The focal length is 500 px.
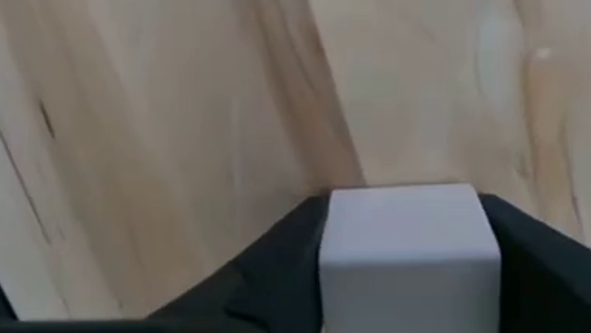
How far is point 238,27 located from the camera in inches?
4.01

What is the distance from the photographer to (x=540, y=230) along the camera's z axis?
8.2 cm

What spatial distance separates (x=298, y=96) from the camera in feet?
0.344

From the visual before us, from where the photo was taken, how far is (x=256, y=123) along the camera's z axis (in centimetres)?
10.9

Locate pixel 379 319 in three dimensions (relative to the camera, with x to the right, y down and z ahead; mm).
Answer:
(15, 26, 87)

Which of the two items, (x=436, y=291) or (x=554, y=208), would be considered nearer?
(x=436, y=291)

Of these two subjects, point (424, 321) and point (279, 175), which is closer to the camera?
point (424, 321)

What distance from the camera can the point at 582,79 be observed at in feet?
0.308

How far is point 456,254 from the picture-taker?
0.082 m

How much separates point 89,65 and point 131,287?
53mm

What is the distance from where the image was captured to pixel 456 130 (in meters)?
0.102

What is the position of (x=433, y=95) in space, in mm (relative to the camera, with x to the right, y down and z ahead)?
(28, -15, 100)

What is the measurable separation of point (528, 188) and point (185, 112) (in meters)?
0.075

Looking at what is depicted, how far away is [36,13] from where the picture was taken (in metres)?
0.108

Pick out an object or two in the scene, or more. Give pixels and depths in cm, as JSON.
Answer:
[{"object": "pale cube", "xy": [405, 284], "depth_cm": 8.4}]

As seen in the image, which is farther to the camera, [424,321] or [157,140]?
[157,140]

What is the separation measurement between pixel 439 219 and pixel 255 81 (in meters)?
0.047

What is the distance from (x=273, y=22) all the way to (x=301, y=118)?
2.1 centimetres
